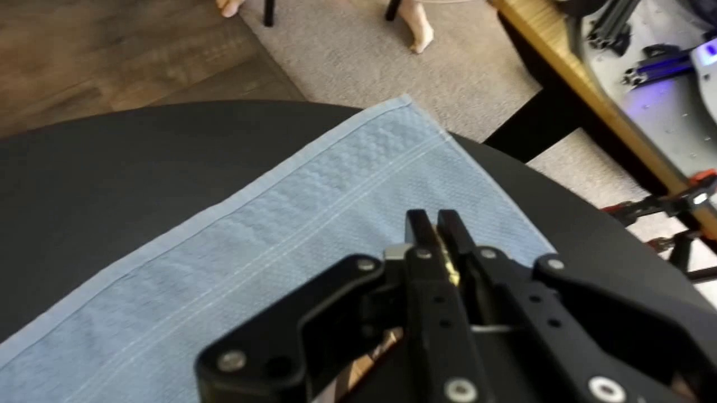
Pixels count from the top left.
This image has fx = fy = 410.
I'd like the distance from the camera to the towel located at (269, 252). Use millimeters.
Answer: I'd estimate 326 mm.
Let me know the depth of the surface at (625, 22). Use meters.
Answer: Estimated at 0.517 m.
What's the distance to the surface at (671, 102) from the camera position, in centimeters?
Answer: It's about 52.0 cm away.
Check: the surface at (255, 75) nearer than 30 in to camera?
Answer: no
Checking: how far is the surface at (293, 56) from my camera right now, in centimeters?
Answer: The depth is 121.9 cm.
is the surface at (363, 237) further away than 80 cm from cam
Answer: no
